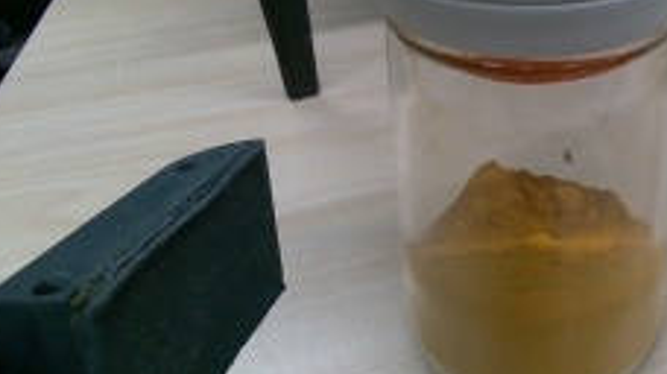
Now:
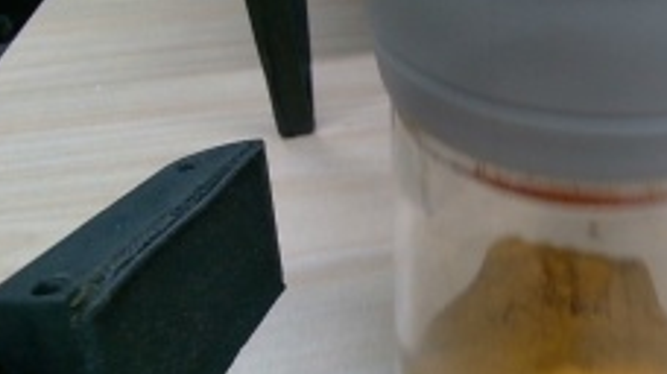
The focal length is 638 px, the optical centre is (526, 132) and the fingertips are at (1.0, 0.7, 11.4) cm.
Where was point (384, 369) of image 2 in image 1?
[392, 281]
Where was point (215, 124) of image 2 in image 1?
[227, 91]
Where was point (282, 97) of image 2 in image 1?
[289, 61]
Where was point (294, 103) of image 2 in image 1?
[299, 68]
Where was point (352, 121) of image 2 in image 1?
[353, 82]
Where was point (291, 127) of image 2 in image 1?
[297, 90]
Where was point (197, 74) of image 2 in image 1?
[208, 49]
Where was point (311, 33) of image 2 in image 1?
[310, 8]
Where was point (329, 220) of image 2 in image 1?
[337, 166]
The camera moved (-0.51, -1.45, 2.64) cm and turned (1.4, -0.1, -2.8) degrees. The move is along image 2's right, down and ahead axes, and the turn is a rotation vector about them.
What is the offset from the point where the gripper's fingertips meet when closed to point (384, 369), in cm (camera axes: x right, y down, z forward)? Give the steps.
Same point in image 1: (392, 281)
Lens distortion: small
Corrected for the turn = (392, 281) rotated by (-1.4, 0.1, 2.8) degrees = (385, 291)
Parallax in y = 291 - 369 = -78 px
Pixels from centre = 291 - 132 = 159 px
Depth = (focal length * move down - pixels from centre * move ahead) / parallax = (638 * (-1.45) - 159 * 2.64) / (-78) = (-925.1 - 419.76) / (-78) = -1344.86 / (-78) = 17.2 cm
Right of the camera = (x - centre x) * depth / focal length = (384 - 526) * 17.2 / 638 = -3.8 cm
Down from the camera = (y - centre y) * depth / focal length = (369 - 132) * 17.2 / 638 = 6.4 cm
Offset = (right, down, depth) - fingertips = (-3.8, 6.4, 17.2) - (1.0, 0.7, 11.4) = (-4.8, 5.7, 5.8) cm
Between the fingers? no
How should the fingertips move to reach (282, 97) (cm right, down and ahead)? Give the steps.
Same point in image 1: (289, 61)
Lens distortion: small
Corrected for the turn = (289, 61) rotated by (-1.4, 0.1, 2.8) degrees = (294, 65)
Parallax in y = 65 - 97 = -32 px
Pixels from centre = 65 - 132 = -67 px
Depth = (focal length * move down - pixels from centre * move ahead) / parallax = (638 * (-1.45) - (-67) * 2.64) / (-32) = (-925.1 - (-176.88)) / (-32) = -748.22 / (-32) = 23.4 cm
Right of the camera = (x - centre x) * depth / focal length = (282 - 526) * 23.4 / 638 = -8.9 cm
Down from the camera = (y - centre y) * depth / focal length = (97 - 132) * 23.4 / 638 = -1.3 cm
Offset = (right, down, depth) - fingertips = (-8.9, -1.3, 23.4) - (1.0, 0.7, 11.4) = (-9.9, -2.0, 12.0) cm
Between the fingers? no
